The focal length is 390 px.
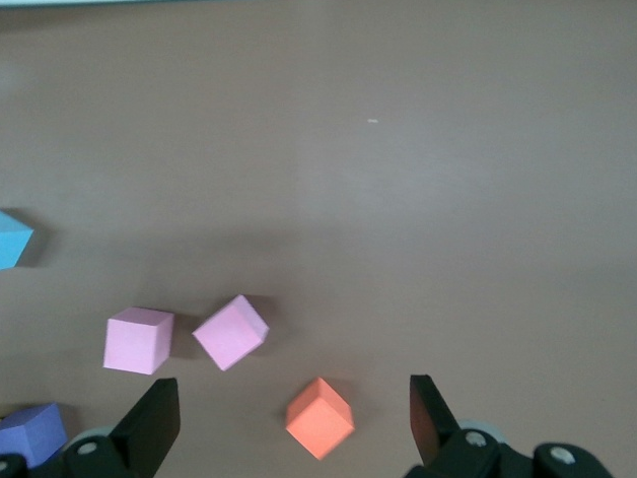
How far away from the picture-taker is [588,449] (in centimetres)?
54.9

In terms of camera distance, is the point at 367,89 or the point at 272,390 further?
the point at 272,390

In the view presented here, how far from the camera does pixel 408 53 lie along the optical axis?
0.506 m

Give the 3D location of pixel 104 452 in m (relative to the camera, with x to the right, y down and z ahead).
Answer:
(-0.056, 0.056, 0.102)

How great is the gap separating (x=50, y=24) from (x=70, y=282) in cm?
34.0

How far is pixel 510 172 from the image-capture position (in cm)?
51.7

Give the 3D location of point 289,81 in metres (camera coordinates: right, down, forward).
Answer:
(-0.038, -0.205, 0.511)

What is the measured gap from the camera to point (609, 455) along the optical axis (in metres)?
0.549

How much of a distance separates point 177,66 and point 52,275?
33.1 centimetres

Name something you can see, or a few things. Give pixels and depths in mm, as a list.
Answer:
- orange block [321,420]: 487 mm

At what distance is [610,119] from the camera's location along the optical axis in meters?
0.510

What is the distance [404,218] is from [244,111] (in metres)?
0.254

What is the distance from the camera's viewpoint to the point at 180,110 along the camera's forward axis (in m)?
0.516

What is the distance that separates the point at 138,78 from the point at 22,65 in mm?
153

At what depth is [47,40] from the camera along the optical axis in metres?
0.512

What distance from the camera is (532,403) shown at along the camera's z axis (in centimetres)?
54.3
